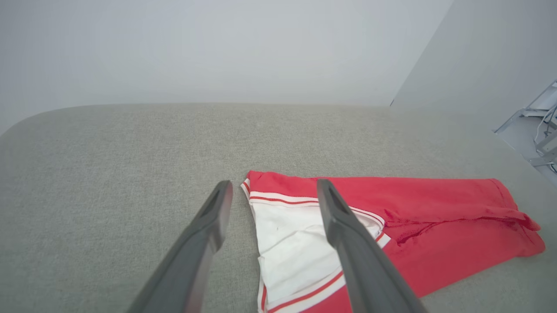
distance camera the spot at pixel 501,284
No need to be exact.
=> 26 cm.
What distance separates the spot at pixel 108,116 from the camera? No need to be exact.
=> 36 cm.
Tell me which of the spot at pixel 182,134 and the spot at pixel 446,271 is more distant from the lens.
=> The spot at pixel 182,134.
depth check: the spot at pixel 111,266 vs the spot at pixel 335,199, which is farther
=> The spot at pixel 111,266.
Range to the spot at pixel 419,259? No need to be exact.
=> 25 cm.
